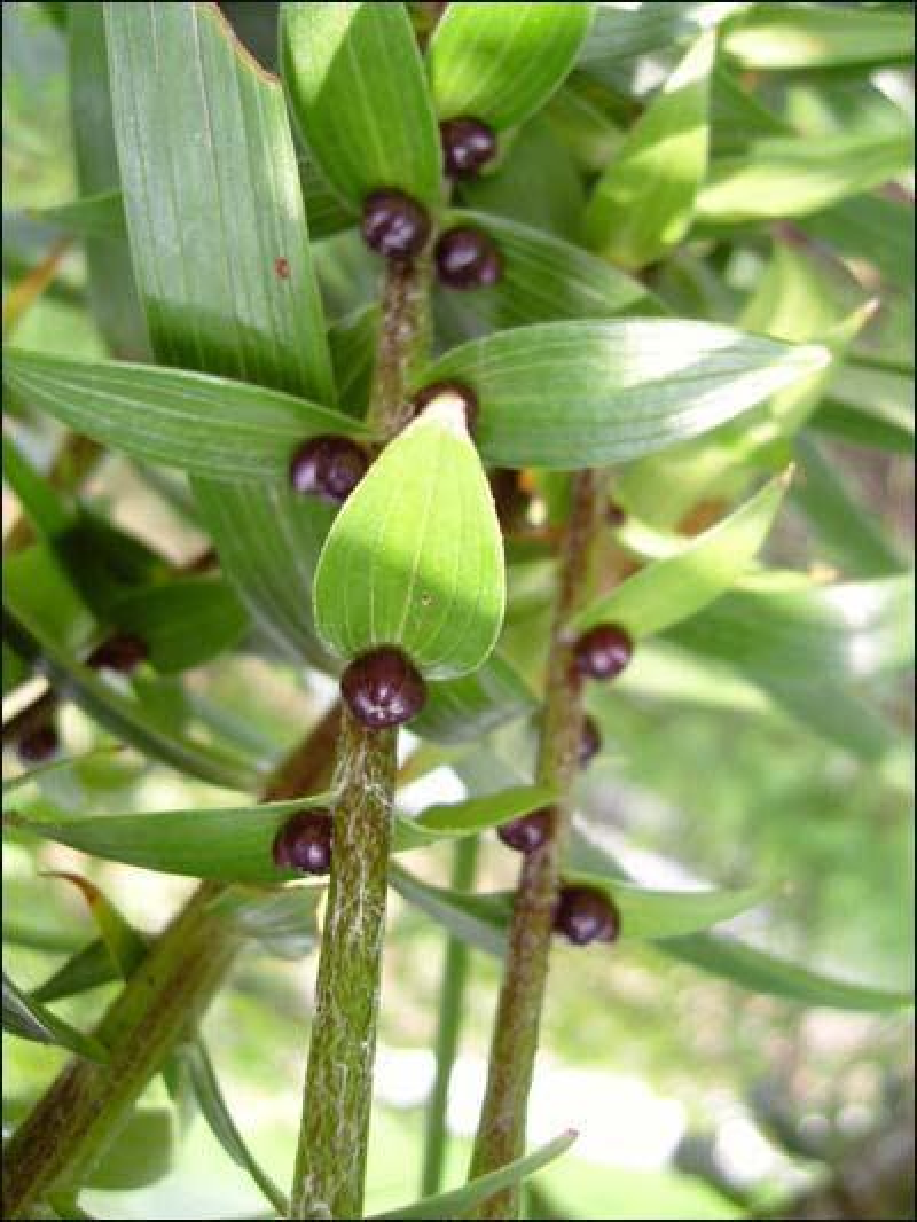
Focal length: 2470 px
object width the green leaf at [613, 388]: 13 millimetres.
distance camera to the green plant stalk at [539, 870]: 254 millimetres.
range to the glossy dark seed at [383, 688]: 219 millimetres.
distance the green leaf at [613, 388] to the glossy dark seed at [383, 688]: 37 millimetres.
